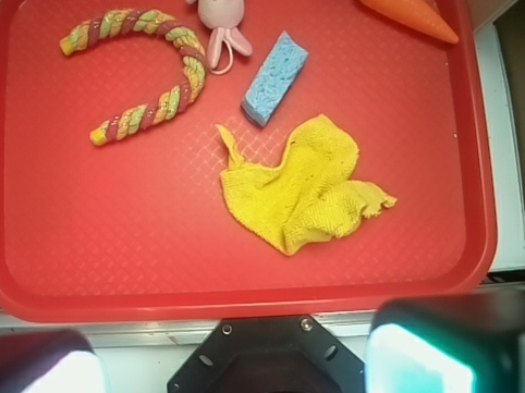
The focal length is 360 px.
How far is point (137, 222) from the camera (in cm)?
28.3
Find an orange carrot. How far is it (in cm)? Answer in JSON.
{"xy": [406, 4], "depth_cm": 27.6}
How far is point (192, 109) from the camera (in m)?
0.289
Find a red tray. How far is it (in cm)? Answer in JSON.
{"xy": [127, 274], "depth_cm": 28.1}
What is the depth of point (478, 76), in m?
0.282
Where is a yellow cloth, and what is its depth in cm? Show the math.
Position in the image: (308, 183)
Edges: (301, 124), (314, 242)
Apparent size = √((314 − 301)² + (242 − 124)²) = 119 px
Physical size ≈ 9.1 cm
Distance from the camera = focal length × physical size / apparent size = 360 × 9.1 / 119 = 27.5 cm
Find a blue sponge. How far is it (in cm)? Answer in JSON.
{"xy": [275, 75], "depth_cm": 27.1}
